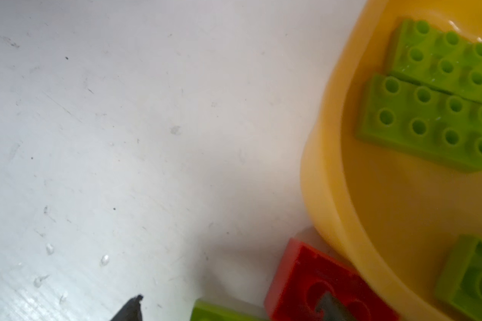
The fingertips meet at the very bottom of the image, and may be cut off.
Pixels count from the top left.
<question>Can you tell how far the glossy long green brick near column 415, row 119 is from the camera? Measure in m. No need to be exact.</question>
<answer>about 0.12 m</answer>
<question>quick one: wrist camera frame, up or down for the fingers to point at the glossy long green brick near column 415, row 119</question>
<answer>up</answer>
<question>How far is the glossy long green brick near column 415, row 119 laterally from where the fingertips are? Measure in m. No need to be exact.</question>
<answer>0.09 m right</answer>
